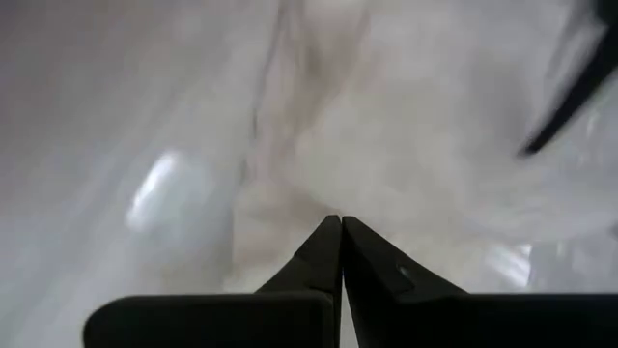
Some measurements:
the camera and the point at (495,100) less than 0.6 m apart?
yes

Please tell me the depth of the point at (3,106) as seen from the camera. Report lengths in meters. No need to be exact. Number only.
0.19

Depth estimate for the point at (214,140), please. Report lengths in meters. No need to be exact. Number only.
0.22

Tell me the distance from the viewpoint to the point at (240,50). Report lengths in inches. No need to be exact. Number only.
9

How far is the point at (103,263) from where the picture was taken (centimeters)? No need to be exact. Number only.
19

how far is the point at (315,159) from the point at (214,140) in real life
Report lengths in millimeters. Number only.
75

